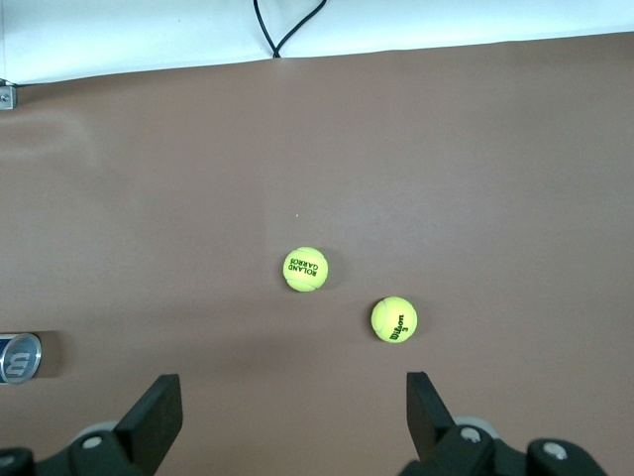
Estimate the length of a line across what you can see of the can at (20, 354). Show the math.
Physical size ≈ 7.3 cm
Edges: (20, 334), (20, 383)
Size in pixels = 383 − 334 = 49 px
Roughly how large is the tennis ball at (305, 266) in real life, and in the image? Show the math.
Physical size ≈ 6.5 cm
Edges: (305, 247), (305, 291)
Size in pixels = 291 − 247 = 44 px
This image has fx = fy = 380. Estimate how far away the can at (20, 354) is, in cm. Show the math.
Distance = focal length × physical size / size in pixels = 380 × 7.3 / 49 = 56.6 cm
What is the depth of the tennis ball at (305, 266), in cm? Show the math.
Distance = focal length × physical size / size in pixels = 380 × 6.5 / 44 = 56.1 cm
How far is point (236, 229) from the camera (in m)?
0.63
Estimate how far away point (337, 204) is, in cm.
63.0
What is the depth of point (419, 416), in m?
0.13
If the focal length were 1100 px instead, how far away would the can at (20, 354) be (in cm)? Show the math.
Distance = focal length × physical size / size in pixels = 1100 × 7.3 / 49 = 163.9 cm
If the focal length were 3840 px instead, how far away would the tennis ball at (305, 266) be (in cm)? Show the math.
Distance = focal length × physical size / size in pixels = 3840 × 6.5 / 44 = 567.3 cm
